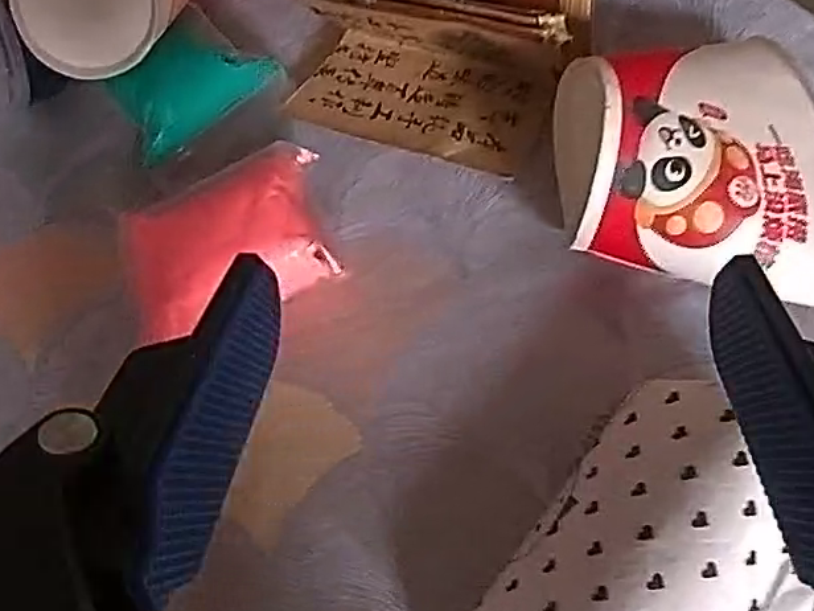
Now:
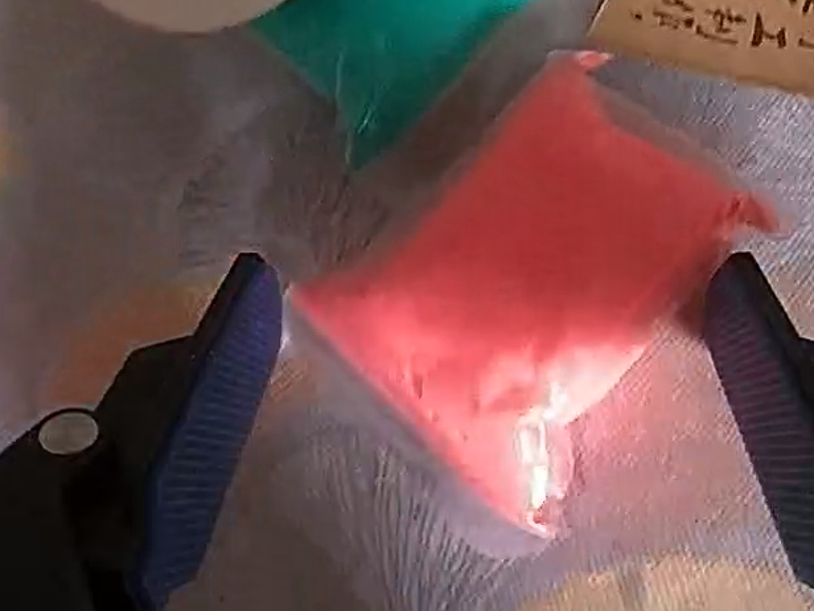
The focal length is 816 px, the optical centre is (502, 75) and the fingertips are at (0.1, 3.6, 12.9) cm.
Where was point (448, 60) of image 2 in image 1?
[204, 118]
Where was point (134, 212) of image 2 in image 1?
[26, 193]
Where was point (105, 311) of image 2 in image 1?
[3, 245]
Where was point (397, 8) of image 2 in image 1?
[179, 87]
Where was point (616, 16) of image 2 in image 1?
[300, 100]
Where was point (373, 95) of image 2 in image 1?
[158, 134]
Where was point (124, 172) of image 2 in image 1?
[24, 169]
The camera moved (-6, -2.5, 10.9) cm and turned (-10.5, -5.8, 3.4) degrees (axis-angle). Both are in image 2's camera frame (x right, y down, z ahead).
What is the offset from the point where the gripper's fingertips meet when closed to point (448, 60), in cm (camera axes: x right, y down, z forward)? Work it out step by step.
Match in image 1: (204, 118)
Lens distortion: too large to triangulate
Estimated depth ≈ 14.2 cm
Right of the camera = (x - centre x) · depth / focal length = (448 - 502) · 14.2 / 816 = -0.9 cm
Down from the camera = (y - centre y) · depth / focal length = (60 - 75) · 14.2 / 816 = -0.3 cm
Offset = (right, down, depth) - fingertips = (-0.9, -0.3, 14.2) - (0.1, 3.6, 12.9) = (-1.0, -3.9, 1.3) cm
Between the fingers? no
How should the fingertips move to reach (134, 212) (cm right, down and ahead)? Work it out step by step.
Match in image 1: (26, 193)
Lens distortion: too large to triangulate
Estimated depth ≈ 14.8 cm
Right of the camera ≈ -7.3 cm
Down from the camera ≈ 2.7 cm
Offset = (right, down, depth) - fingertips = (-7.3, 2.7, 14.8) - (0.1, 3.6, 12.9) = (-7.4, -0.9, 1.9) cm
Between the fingers? no
